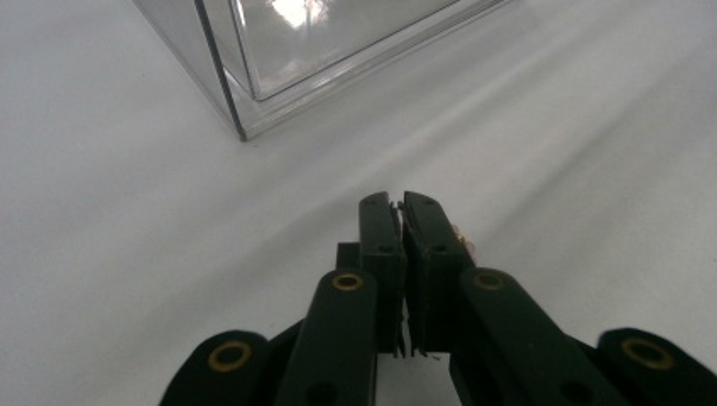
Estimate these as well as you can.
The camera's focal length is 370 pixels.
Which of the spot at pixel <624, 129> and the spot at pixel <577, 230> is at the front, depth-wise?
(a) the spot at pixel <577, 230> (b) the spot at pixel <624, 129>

(a)

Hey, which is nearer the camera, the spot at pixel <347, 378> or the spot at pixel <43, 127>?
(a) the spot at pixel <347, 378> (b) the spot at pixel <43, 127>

(a)

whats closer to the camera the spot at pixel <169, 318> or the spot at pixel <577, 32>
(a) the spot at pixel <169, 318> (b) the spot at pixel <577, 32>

(a)

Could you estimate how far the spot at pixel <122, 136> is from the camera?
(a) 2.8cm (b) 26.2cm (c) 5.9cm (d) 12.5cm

(d)

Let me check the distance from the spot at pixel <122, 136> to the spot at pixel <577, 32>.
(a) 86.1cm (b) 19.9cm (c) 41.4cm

(b)

